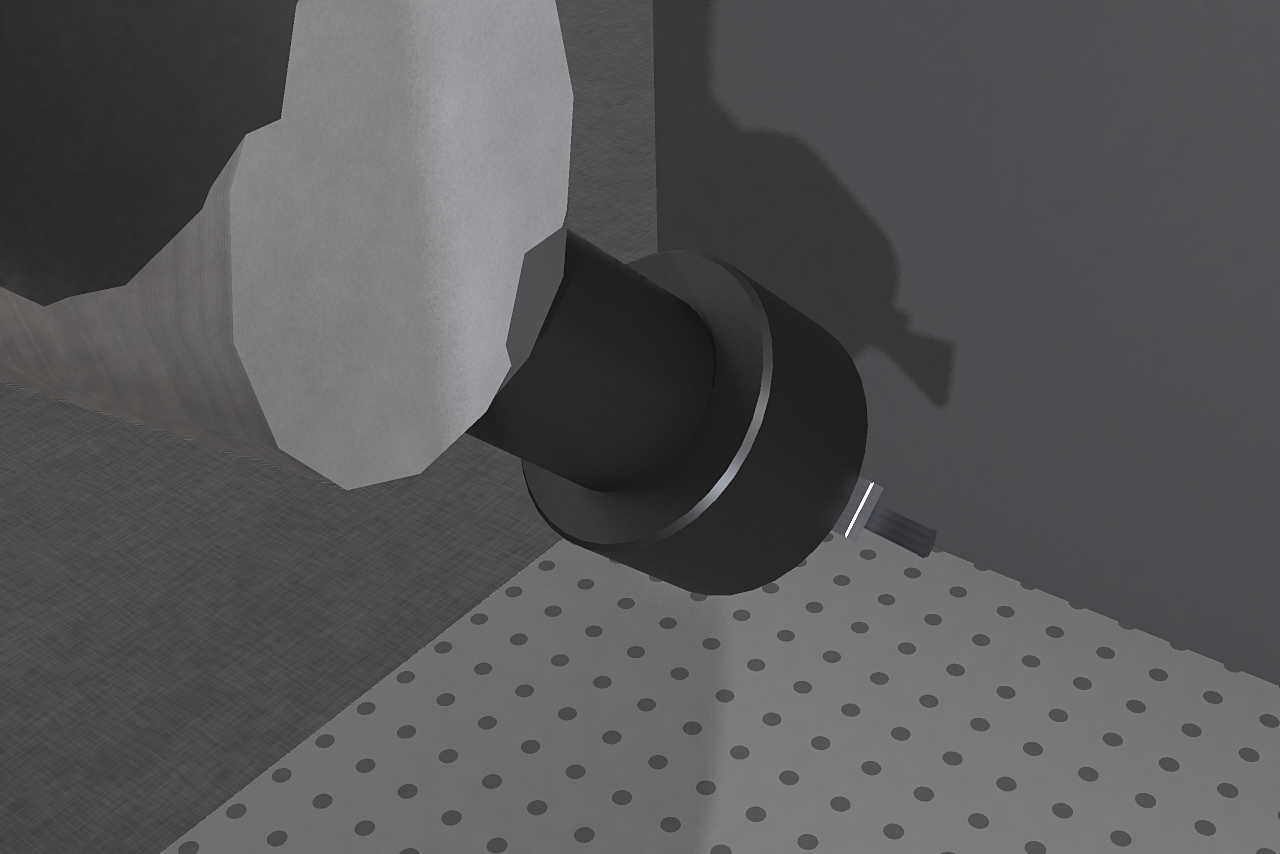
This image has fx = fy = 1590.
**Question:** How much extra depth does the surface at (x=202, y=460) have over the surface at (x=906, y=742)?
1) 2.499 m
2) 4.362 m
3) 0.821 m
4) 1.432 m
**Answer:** 4) 1.432 m

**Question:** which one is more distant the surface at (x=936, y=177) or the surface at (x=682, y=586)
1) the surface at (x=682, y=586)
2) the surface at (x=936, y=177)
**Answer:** 2) the surface at (x=936, y=177)

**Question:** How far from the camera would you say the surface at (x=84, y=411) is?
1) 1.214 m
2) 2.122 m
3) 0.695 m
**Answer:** 2) 2.122 m

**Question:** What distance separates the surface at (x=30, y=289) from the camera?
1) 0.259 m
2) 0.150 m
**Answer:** 1) 0.259 m

